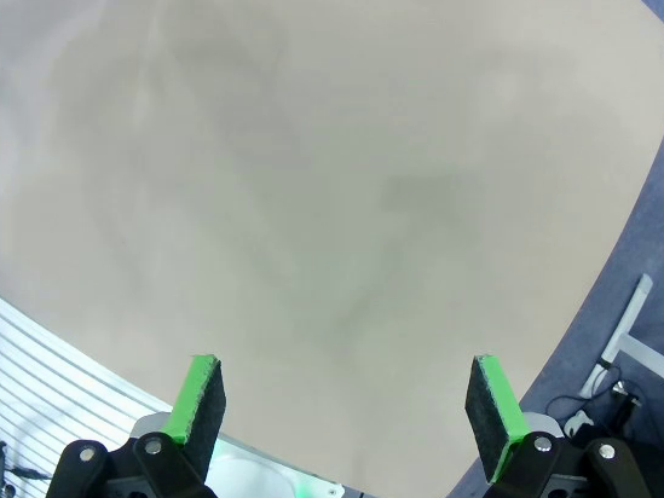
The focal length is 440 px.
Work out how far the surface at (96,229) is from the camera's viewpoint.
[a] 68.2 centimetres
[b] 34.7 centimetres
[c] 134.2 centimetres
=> [b] 34.7 centimetres
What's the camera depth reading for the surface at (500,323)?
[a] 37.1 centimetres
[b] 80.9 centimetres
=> [a] 37.1 centimetres
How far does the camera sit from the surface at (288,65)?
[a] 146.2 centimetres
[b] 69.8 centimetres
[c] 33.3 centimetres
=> [c] 33.3 centimetres
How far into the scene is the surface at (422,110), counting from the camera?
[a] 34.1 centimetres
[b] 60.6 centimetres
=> [a] 34.1 centimetres
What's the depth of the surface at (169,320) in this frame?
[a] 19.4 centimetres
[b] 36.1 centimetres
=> [b] 36.1 centimetres
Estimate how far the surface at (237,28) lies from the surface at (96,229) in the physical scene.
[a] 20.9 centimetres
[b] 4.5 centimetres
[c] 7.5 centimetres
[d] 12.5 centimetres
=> [a] 20.9 centimetres
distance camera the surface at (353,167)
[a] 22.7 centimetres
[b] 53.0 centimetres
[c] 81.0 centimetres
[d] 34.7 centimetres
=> [d] 34.7 centimetres
